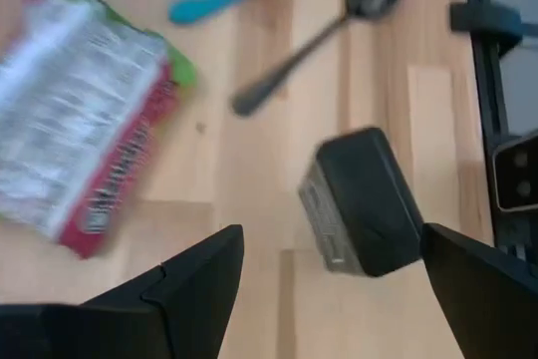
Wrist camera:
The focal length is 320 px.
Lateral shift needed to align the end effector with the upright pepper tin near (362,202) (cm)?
Right by 1.0 centimetres.
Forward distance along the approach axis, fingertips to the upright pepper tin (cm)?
1.7 centimetres.
